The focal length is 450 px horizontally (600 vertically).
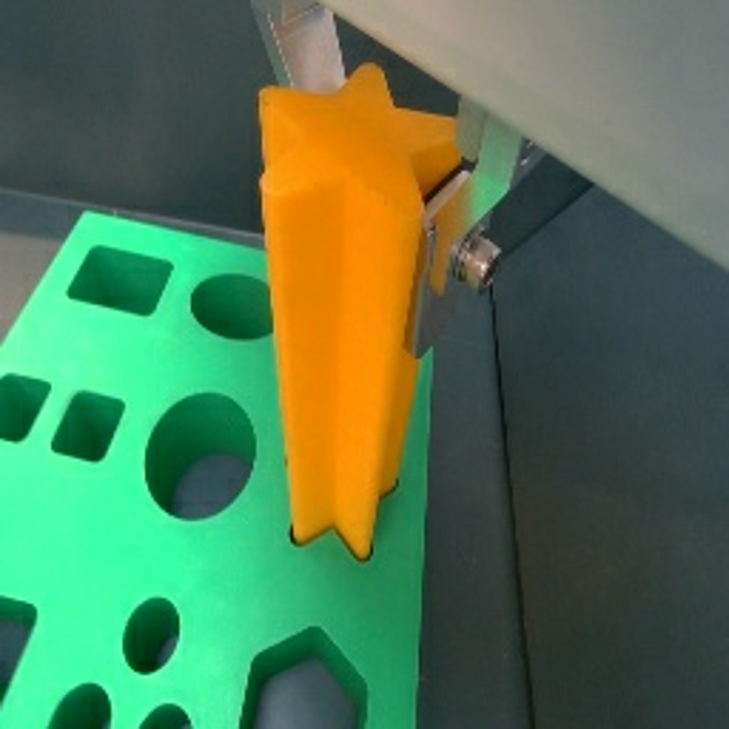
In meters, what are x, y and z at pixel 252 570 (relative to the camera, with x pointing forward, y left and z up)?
(0.197, 0.046, -0.069)

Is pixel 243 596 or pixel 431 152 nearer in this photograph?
pixel 431 152

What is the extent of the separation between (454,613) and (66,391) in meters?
0.23

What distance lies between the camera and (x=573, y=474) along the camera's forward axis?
254 millimetres

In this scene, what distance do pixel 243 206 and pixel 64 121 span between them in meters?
0.14

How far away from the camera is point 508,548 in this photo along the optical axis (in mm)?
267

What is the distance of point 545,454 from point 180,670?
0.21 meters

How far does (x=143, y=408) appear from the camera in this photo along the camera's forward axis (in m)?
0.23

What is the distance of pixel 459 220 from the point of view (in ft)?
0.37

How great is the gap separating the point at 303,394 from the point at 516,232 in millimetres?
265

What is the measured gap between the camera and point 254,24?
0.29 meters

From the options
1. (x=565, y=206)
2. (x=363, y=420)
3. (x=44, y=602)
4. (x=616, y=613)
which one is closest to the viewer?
(x=363, y=420)

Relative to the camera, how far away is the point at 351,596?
0.645 ft

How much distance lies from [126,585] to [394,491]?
0.407ft

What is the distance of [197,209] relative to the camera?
1.165 ft

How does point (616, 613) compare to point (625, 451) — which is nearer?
point (616, 613)

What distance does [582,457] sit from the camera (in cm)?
25.4

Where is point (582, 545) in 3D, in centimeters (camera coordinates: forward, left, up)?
(23.6, -12.1, -7.3)

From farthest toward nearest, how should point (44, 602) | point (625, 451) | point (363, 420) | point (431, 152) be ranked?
point (625, 451), point (44, 602), point (363, 420), point (431, 152)

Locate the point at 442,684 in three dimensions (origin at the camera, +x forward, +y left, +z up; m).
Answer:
(0.229, -0.045, -0.125)

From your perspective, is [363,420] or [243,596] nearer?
[363,420]

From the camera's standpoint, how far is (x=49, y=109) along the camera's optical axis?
319mm

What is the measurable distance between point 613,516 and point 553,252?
0.15 meters
